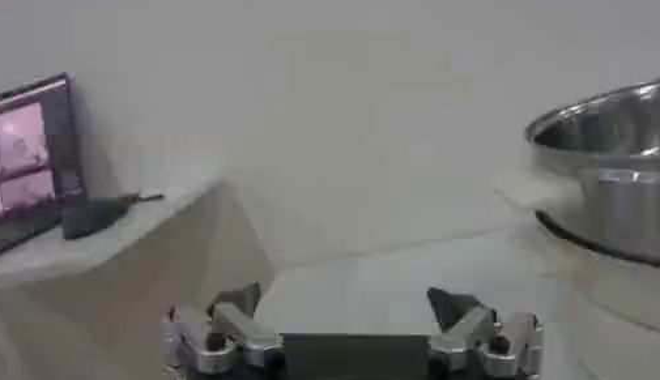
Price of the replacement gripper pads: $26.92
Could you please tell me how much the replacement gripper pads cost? $26.92
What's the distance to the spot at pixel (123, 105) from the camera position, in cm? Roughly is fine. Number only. 81
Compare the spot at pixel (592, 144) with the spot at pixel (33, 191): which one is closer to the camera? spot at pixel (592, 144)
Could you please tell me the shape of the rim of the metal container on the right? Round
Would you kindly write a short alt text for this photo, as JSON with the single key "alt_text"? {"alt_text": "A robot gripper facing a pale wall, with a screen on the left and a shiny metal pot on the right."}
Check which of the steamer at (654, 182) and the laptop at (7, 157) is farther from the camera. laptop
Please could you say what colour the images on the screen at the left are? The images on the screen are mostly pink.
